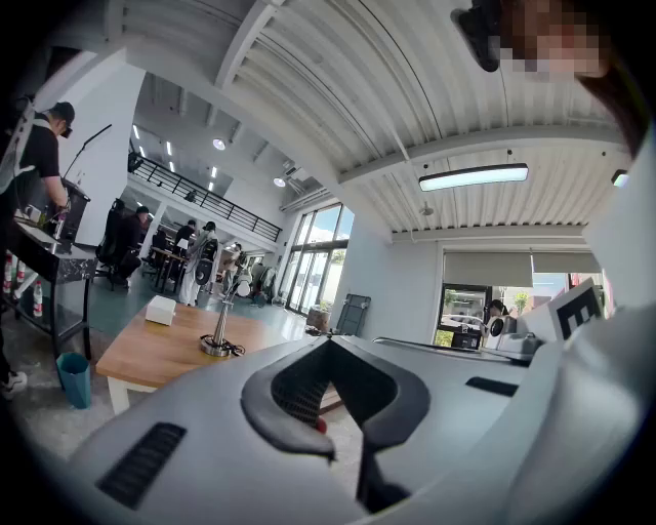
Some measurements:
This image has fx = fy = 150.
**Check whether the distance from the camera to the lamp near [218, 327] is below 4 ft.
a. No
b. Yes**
b

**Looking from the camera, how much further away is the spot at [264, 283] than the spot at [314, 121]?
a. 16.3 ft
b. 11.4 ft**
a

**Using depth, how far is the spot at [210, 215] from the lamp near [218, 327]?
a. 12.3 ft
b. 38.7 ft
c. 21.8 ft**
c

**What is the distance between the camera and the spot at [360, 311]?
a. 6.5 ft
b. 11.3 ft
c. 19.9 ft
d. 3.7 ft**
b

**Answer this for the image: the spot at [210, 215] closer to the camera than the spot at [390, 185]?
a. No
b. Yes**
a

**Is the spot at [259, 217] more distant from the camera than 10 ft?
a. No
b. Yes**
b

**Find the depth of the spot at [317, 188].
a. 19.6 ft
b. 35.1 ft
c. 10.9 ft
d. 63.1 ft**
a

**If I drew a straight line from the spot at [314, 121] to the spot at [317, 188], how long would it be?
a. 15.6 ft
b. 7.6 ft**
a

